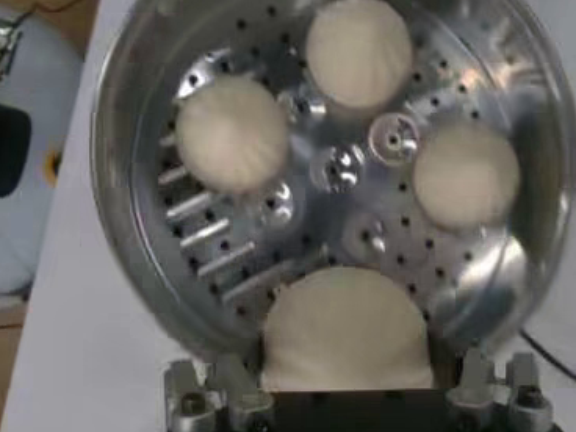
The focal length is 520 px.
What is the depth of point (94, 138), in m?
0.291
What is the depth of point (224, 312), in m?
0.363
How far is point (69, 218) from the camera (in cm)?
49.5
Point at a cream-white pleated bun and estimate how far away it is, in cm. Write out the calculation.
Position in the image: (230, 118)
Edge pixels: (199, 91), (266, 181)
Apparent span = sqrt((266 - 199)**2 + (181 - 91)**2) = 112 px
True span ~ 7.3 cm
Depth = focal length * true span / apparent span = 520 * 7.3 / 112 = 33.9 cm
